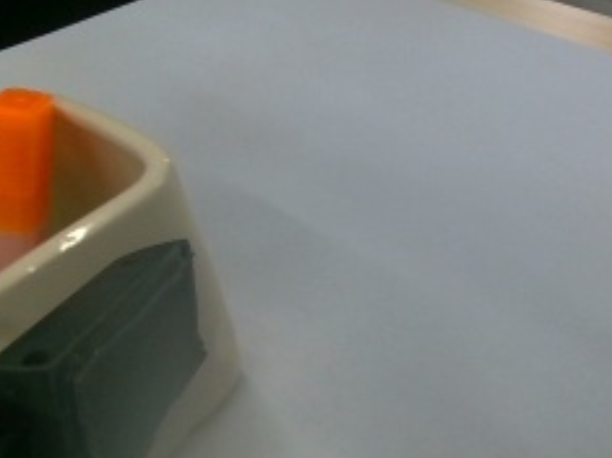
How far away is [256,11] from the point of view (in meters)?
0.49

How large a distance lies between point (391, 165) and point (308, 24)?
7.74 inches

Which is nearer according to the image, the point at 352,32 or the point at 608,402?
the point at 608,402

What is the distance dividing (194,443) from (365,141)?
0.643ft

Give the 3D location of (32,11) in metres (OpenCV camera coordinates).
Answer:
(-0.342, -0.276, 0.768)

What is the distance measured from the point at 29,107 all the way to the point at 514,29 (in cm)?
35.9

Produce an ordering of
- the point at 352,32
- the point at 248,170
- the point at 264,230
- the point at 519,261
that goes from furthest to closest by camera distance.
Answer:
the point at 352,32 → the point at 248,170 → the point at 264,230 → the point at 519,261

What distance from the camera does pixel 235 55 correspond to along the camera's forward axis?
43.6cm

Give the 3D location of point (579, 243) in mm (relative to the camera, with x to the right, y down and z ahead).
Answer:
(133, 7, 259)

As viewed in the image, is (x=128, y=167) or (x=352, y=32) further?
(x=352, y=32)

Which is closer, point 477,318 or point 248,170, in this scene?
point 477,318

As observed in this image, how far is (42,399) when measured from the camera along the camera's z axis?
0.06 meters

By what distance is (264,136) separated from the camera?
0.36m

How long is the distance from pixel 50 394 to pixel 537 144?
311mm

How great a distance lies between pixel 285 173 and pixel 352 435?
16.3cm

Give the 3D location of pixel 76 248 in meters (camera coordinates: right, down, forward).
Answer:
(-0.054, 0.005, 0.144)

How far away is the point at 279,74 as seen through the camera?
1.342 feet

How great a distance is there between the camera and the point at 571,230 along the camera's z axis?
26.5cm

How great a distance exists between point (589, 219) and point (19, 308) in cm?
24.6

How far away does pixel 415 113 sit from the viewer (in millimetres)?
353

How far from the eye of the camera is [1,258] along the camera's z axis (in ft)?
0.62

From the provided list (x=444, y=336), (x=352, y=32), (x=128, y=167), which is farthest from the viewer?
(x=352, y=32)

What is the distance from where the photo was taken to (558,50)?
38.6 cm
